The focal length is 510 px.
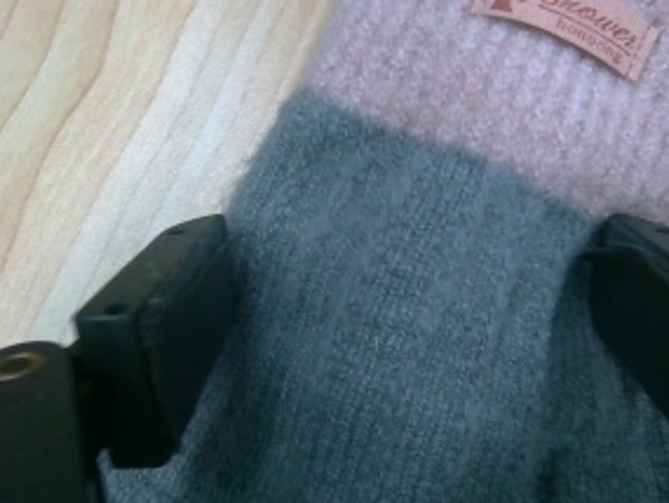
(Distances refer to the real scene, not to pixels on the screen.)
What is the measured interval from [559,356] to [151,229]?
9.0 centimetres

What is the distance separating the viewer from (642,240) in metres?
0.079

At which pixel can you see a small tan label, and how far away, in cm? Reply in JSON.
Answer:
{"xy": [566, 10], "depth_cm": 8.6}

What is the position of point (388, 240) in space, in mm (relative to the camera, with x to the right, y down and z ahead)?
(10, -2, 89)

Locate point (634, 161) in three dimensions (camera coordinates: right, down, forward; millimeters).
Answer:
(54, -16, 86)

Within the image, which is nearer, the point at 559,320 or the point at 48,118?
the point at 559,320

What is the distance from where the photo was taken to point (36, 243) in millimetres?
120

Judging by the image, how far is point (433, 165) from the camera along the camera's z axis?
90 millimetres

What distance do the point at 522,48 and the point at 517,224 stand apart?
0.102 feet

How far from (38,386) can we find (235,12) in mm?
104

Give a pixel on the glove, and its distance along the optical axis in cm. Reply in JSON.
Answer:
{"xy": [409, 365], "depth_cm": 8.5}

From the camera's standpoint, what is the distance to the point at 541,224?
0.089 metres

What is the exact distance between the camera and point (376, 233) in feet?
0.295

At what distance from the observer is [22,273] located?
0.387 feet

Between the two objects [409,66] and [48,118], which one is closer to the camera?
[409,66]

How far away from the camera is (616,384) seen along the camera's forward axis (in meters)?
0.086

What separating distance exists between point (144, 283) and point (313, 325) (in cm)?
2.9

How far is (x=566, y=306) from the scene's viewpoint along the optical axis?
9.1 centimetres
